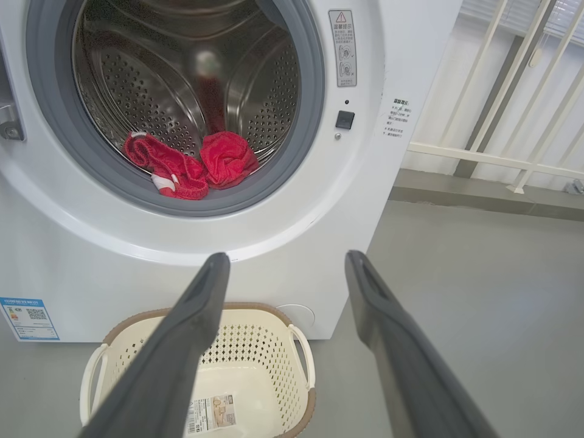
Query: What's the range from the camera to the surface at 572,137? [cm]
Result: About 132.0 cm.
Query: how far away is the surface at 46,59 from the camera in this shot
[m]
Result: About 0.289 m.
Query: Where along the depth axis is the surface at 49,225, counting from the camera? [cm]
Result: About 37.5 cm.
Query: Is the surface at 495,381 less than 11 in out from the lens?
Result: No.
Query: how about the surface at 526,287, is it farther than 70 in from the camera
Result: No.
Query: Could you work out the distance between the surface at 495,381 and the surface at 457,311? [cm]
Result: About 18.9 cm.
